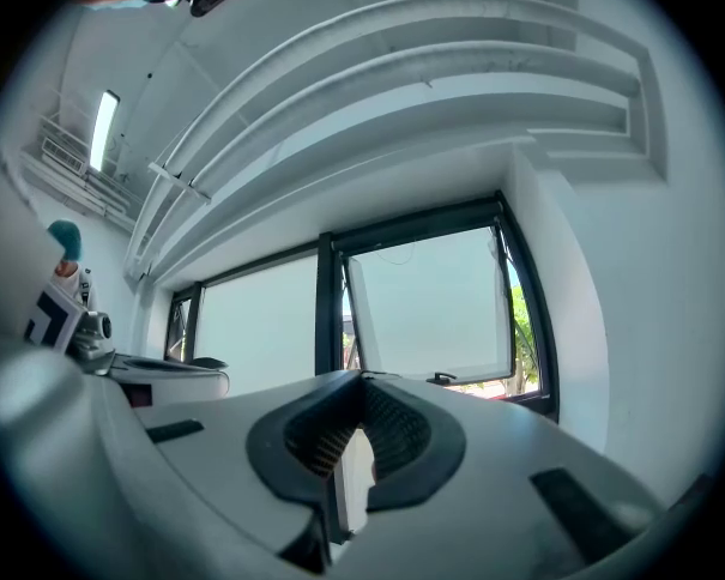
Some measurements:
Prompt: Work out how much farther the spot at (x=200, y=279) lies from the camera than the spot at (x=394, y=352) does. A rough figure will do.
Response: Roughly 23 inches

